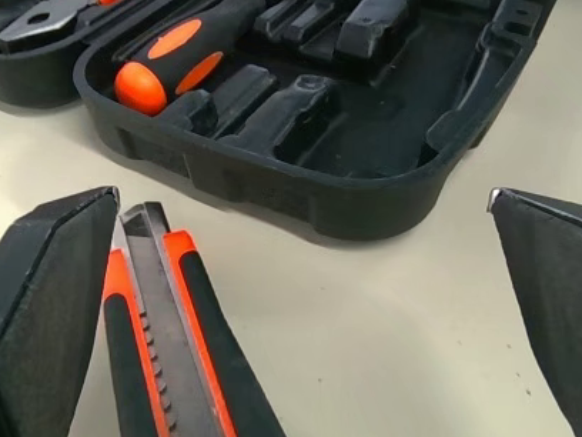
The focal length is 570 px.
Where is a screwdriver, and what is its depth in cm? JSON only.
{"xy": [180, 56], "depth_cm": 20.8}
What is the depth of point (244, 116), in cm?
20.0
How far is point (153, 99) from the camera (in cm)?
19.7
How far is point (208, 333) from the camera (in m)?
0.14
